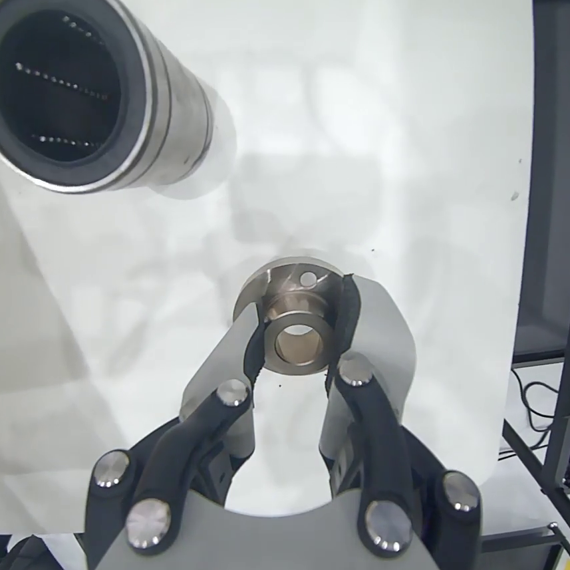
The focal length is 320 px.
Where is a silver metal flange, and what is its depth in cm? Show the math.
Position in the image: (297, 291)
Opposite edges: (277, 371), (293, 257)
Size in pixels = √((293 - 277)² + (371 - 257)²) = 115 px
Real size ≈ 4.7 cm
Distance = focal length · real size / size in pixels = 320 · 4.7 / 115 = 13.1 cm
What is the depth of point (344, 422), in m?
0.084
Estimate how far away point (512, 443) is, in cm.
56.2
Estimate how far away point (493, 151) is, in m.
0.141
